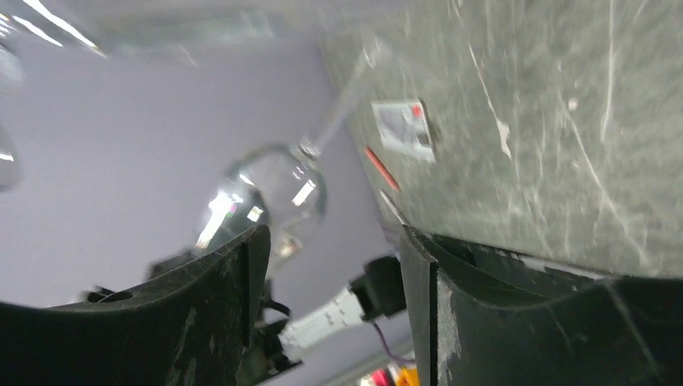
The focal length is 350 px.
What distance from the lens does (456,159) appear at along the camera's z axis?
0.42m

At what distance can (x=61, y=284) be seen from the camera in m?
0.73

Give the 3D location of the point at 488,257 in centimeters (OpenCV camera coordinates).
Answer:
(18.5, 8.1, 43.7)

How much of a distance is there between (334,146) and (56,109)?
1.924ft

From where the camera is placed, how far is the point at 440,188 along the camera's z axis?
49.0cm

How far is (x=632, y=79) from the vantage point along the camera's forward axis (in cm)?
20.0

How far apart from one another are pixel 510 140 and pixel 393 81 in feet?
0.75

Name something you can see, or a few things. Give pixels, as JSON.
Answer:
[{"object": "glass", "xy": [276, 189]}]

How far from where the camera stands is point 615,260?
0.850ft

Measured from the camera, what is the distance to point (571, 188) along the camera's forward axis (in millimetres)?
273

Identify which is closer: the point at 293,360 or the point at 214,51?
the point at 293,360

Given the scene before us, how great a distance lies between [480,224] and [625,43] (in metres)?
0.26

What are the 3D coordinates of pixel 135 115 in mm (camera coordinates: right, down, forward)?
(-443, -166, 756)

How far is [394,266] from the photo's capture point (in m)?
0.52

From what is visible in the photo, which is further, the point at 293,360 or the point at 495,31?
the point at 293,360

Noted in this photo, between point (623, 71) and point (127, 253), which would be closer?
point (623, 71)

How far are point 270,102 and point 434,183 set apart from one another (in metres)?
0.47

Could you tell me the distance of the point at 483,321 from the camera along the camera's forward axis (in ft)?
0.19
